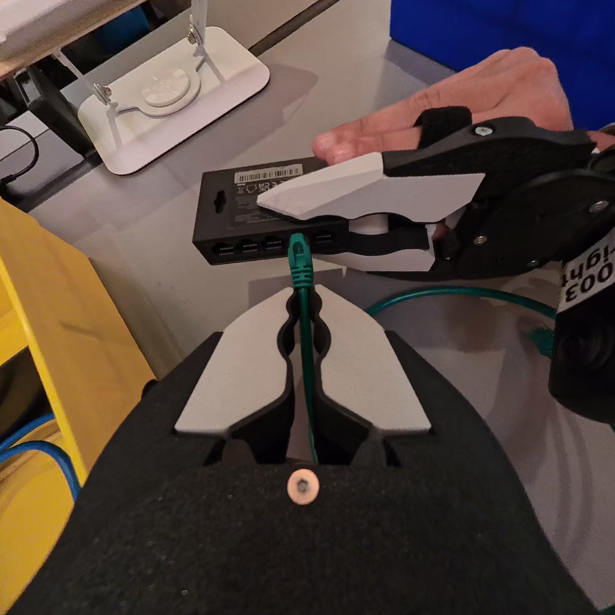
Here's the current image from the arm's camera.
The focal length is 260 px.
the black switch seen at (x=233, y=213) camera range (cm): 13.9
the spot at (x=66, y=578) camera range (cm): 4.1
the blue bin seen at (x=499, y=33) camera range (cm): 22.6
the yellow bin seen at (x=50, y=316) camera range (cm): 15.4
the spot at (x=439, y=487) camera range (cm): 4.9
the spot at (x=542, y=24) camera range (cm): 20.2
